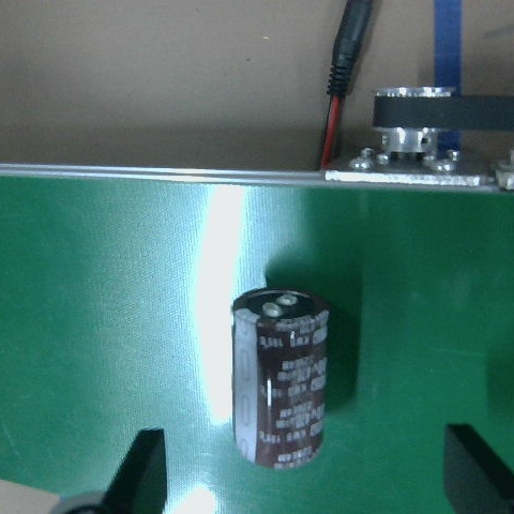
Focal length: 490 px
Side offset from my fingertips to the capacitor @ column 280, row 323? left 0.008 metres
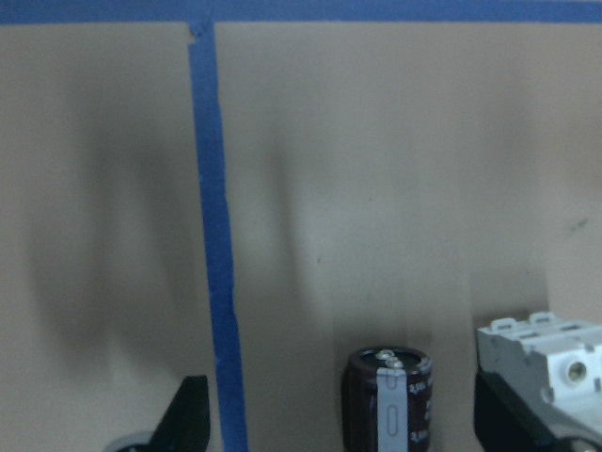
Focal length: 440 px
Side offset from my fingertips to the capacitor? right 0.016 metres
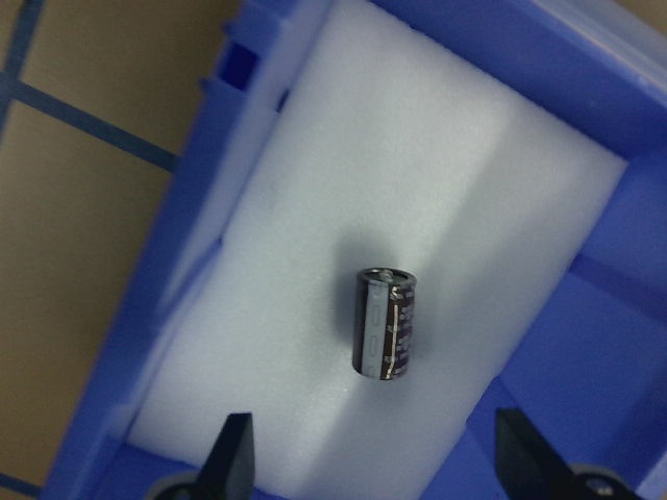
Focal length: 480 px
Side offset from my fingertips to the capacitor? right 0.014 metres
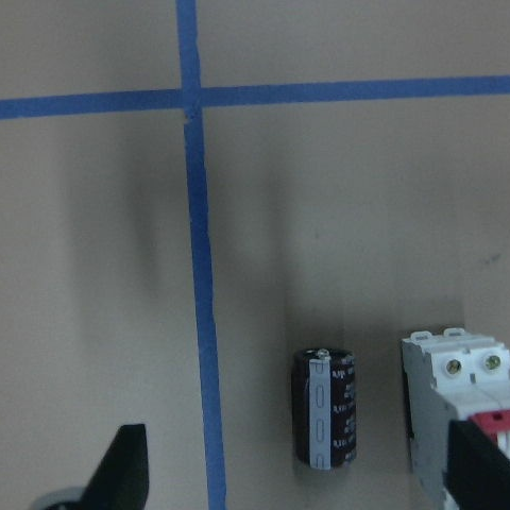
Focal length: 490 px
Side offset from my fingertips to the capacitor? right 0.020 metres
